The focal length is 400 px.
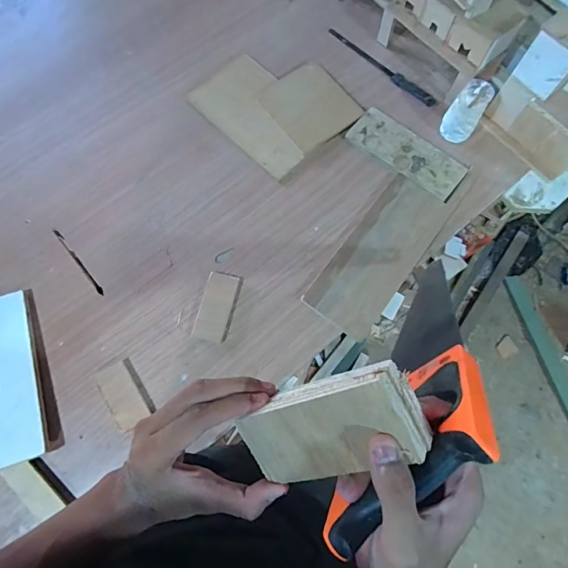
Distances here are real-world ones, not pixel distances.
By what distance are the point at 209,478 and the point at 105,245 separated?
609mm

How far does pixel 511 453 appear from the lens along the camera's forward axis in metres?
1.339

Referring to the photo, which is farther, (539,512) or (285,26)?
(539,512)

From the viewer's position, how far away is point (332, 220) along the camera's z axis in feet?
2.600

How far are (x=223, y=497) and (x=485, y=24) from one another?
84.7cm

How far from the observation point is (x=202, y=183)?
0.808m

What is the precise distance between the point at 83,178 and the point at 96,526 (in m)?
0.721

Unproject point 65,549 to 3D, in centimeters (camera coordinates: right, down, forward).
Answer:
(-16.0, 19.4, 29.5)

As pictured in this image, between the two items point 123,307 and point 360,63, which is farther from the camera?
point 360,63

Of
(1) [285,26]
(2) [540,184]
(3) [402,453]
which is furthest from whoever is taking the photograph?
(1) [285,26]

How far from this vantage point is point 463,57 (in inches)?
31.07

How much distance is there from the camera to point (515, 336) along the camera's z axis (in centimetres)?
146.5

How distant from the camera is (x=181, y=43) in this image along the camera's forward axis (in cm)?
92.1

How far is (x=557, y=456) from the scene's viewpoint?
1343 mm

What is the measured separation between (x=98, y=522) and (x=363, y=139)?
0.767 meters

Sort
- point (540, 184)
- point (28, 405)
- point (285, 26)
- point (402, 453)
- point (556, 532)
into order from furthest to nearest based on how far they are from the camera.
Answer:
point (556, 532) > point (285, 26) > point (540, 184) > point (28, 405) > point (402, 453)

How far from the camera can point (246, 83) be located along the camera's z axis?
86.9cm

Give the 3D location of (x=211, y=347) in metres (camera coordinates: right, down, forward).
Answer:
(-0.128, 0.113, 0.718)

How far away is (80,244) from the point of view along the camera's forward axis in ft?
2.565

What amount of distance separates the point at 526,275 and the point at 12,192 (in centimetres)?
163.0

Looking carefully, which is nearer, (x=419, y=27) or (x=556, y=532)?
(x=419, y=27)

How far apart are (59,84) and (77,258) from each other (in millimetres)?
423

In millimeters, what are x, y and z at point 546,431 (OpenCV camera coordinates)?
(894, 502, 1377)
